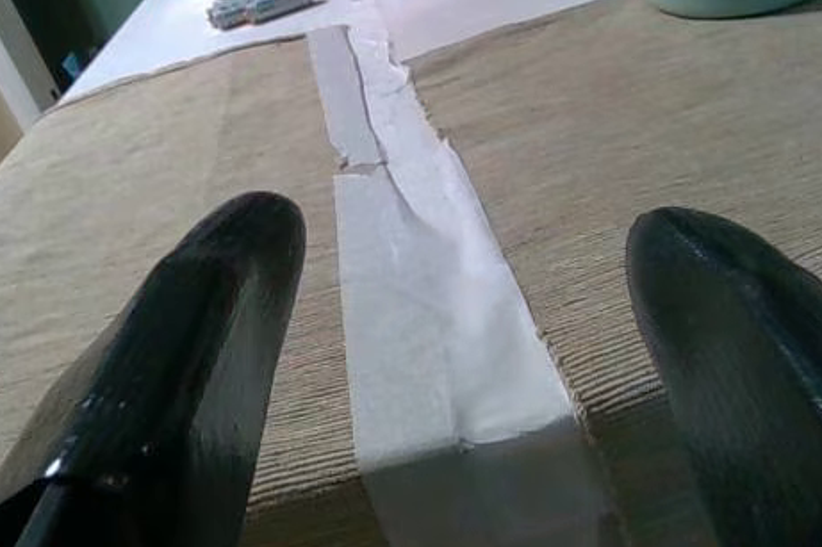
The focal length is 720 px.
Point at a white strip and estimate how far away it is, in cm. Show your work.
Pixel: (421, 280)
Edges: (346, 364), (521, 294)
Size in pixels = √((521 - 346)² + (364 - 294)²) = 188 px
True size ≈ 4.5 cm
Distance from the camera = focal length × true size / size in pixels = 720 × 4.5 / 188 = 17.2 cm
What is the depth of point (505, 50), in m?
0.309
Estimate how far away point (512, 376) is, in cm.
15.1
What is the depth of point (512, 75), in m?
0.285
